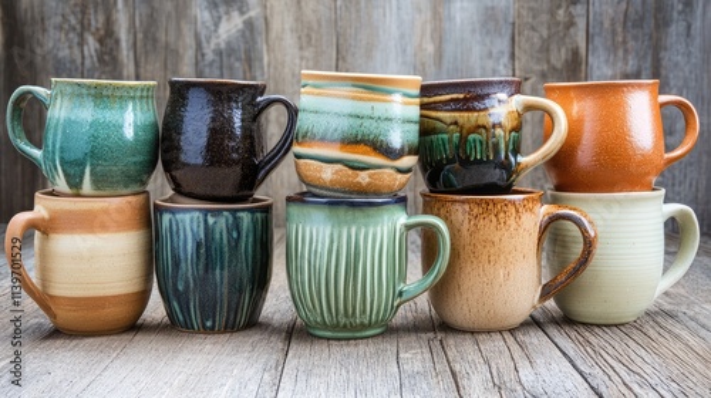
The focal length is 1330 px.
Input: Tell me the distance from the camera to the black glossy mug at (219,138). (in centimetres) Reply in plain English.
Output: The distance between the lens and the black glossy mug at (219,138) is 95.3 cm.
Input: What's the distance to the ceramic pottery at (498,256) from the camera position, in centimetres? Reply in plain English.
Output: Measured from the camera, the ceramic pottery at (498,256) is 95.7 cm away.
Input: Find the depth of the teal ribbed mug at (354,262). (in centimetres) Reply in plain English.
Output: The distance between the lens and the teal ribbed mug at (354,262) is 93.3 cm.
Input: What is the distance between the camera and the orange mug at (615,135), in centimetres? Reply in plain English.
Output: The distance between the lens and the orange mug at (615,135) is 98.6 cm.
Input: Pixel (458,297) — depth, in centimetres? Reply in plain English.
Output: The estimated depth of pixel (458,297) from the camera is 96.7 cm.
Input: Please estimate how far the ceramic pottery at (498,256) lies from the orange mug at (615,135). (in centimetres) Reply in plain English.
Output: The straight-line distance between the ceramic pottery at (498,256) and the orange mug at (615,135) is 12.9 cm.
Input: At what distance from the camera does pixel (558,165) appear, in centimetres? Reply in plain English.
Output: The distance between the camera and pixel (558,165) comes out to 100.9 cm.
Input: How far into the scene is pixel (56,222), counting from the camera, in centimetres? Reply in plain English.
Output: From where the picture was taken, pixel (56,222) is about 94.8 cm away.
